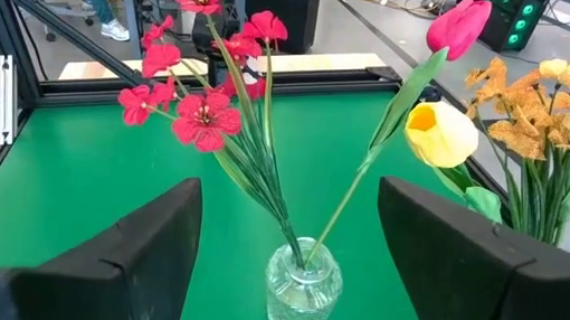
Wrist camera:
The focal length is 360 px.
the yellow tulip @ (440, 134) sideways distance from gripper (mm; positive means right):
88
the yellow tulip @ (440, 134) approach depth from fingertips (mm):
80
